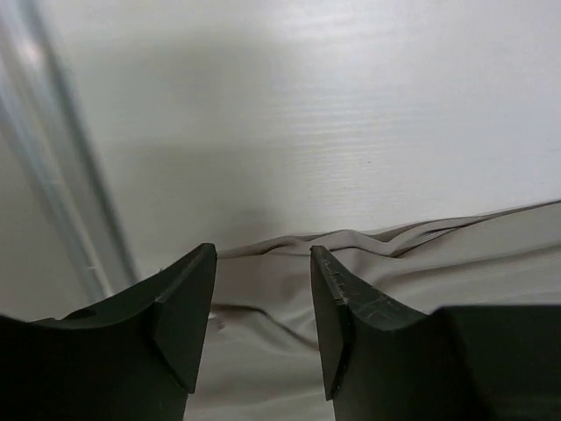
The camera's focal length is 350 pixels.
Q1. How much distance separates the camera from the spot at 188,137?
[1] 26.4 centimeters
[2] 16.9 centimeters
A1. [2]

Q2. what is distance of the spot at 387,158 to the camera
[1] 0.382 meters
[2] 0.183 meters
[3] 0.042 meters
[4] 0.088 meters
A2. [2]

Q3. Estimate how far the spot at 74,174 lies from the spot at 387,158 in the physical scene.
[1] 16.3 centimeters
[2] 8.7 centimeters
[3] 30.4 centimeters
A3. [1]

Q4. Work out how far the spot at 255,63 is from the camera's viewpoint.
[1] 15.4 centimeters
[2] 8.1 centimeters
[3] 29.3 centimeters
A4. [1]

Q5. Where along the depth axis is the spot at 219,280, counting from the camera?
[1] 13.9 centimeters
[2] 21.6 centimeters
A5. [2]

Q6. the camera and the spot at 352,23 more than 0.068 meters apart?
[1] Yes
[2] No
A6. [1]

